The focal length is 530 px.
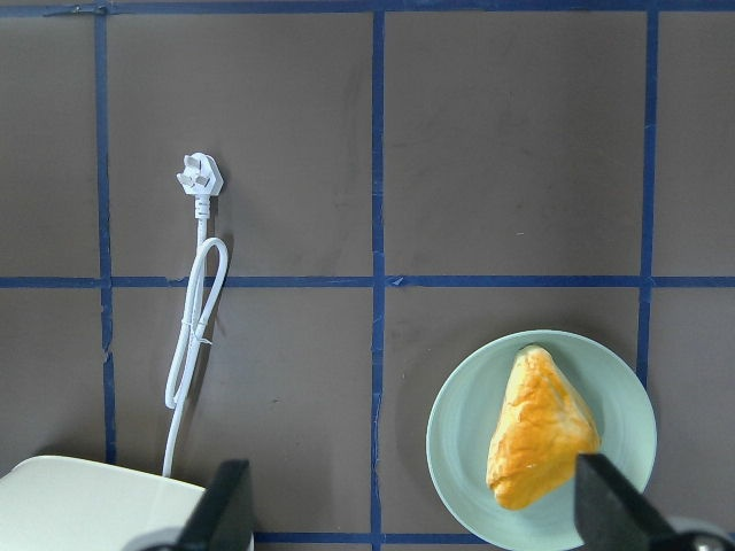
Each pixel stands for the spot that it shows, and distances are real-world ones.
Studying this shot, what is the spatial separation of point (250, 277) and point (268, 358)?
75mm

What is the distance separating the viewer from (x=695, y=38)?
0.46 m

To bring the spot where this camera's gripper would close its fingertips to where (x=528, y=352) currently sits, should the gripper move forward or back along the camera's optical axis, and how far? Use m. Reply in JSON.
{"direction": "forward", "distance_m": 0.295}

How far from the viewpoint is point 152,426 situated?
1.598 ft

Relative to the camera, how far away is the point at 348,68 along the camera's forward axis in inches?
18.29

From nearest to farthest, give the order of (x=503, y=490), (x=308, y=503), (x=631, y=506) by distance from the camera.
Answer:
(x=631, y=506) < (x=503, y=490) < (x=308, y=503)

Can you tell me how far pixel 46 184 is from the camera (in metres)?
0.47

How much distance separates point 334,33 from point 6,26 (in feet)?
0.95

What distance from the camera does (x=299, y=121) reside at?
46.8cm

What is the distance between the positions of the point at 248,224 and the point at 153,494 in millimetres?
252

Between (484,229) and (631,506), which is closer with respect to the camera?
(631,506)

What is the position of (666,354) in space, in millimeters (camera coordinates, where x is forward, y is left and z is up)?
(477, -267, -69)

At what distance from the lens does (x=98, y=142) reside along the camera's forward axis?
0.47 metres

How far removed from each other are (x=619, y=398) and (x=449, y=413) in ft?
0.49

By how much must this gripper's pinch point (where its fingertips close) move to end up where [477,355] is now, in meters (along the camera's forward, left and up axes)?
(0.298, -0.081, -0.009)

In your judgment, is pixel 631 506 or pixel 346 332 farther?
pixel 346 332

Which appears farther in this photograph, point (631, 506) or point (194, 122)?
point (194, 122)

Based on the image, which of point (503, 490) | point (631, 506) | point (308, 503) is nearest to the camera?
point (631, 506)

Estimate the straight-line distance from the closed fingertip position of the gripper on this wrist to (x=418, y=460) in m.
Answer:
0.35

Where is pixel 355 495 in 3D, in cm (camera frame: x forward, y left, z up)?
(48.9, 1.2, -20.0)

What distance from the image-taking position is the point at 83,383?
485 mm

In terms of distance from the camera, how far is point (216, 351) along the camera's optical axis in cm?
48.2

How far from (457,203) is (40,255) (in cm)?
37.7

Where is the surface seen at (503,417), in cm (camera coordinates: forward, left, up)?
(45.5, -11.5, -12.0)

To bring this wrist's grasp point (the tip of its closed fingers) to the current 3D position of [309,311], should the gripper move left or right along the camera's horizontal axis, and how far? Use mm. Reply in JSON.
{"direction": "left", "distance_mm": 66}

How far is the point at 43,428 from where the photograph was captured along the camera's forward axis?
0.49 meters

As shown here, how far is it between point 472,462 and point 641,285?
0.22 meters
